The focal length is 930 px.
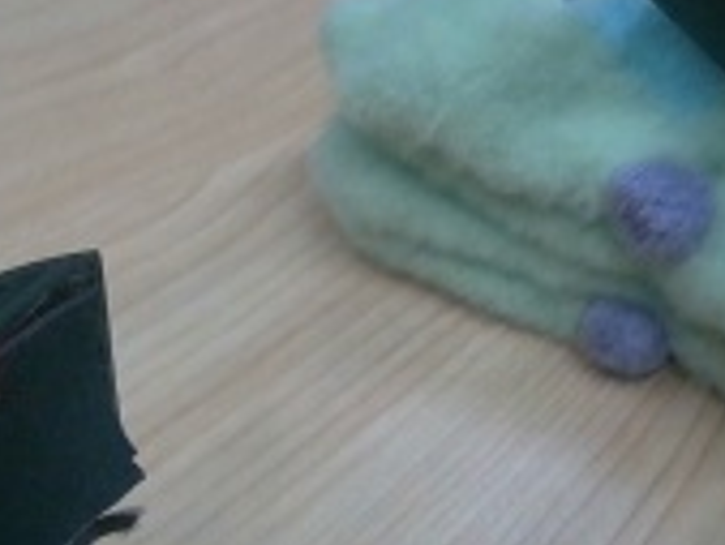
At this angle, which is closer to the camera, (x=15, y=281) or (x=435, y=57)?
(x=15, y=281)

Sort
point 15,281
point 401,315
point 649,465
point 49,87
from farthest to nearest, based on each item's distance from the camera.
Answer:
point 49,87 > point 401,315 > point 649,465 > point 15,281

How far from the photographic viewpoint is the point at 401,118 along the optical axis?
6.18 inches

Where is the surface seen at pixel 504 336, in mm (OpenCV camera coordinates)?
(26, 12, 169)

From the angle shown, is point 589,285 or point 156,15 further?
point 156,15

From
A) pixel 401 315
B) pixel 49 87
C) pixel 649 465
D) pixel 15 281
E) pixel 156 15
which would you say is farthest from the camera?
pixel 156 15

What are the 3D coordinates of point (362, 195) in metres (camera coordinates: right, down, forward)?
(0.001, -0.015, 0.176)

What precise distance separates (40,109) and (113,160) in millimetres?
33

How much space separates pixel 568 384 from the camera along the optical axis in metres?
0.159

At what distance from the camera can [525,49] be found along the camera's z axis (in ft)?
0.490

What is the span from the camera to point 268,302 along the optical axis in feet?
0.595

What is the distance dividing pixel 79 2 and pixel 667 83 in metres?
0.196

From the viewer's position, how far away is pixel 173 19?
270mm

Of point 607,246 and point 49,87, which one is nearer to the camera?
point 607,246

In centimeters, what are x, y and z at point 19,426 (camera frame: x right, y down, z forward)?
(-2.7, 1.2, 7.8)

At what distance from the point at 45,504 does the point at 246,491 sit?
0.235 ft

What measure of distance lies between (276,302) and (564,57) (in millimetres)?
71

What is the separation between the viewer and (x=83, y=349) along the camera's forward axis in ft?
0.284

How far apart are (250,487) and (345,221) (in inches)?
2.23

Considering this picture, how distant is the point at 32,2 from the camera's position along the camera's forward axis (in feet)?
0.935

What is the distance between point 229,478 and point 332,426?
0.73 inches

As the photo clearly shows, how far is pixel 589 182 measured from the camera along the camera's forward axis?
5.66 inches

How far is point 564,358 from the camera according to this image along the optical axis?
0.538 feet
